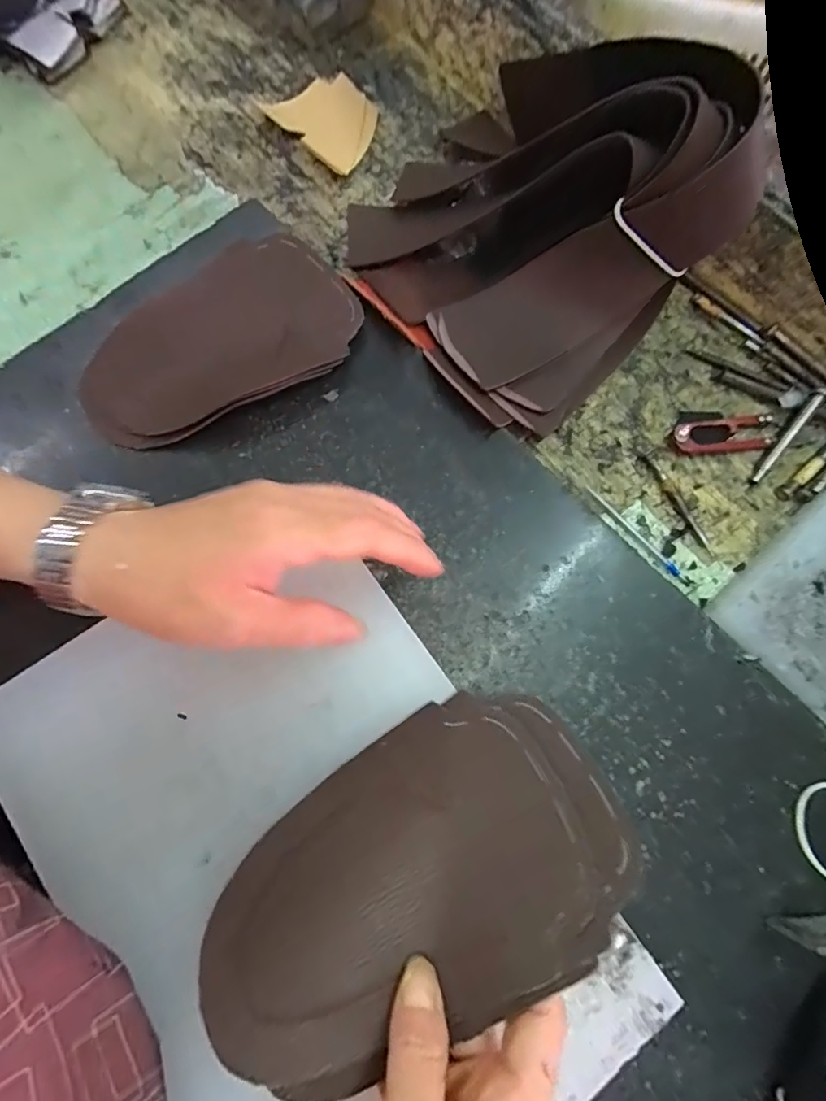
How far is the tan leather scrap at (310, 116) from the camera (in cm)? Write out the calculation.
Opposite edges: (259, 103), (347, 176)
True span ≈ 9.2 cm
Apparent span = √((347 - 259)² + (176 - 103)²) = 114 px
Focal length ≈ 510 px
Distance = focal length · true span / apparent span = 510 · 9.2 / 114 = 41.2 cm
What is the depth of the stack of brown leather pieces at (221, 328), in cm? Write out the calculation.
Opposite edges: (83, 409), (341, 279)
True span ≈ 18.0 cm
Apparent span = √((341 - 83)² + (409 - 279)²) = 289 px
Distance = focal length · true span / apparent span = 510 · 18.0 / 289 = 31.8 cm
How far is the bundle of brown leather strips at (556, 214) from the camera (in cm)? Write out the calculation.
Opposite edges: (427, 361), (735, 53)
True span ≈ 27.1 cm
Apparent span = √((735 - 427)² + (361 - 53)²) = 436 px
Distance = focal length · true span / apparent span = 510 · 27.1 / 436 = 31.7 cm
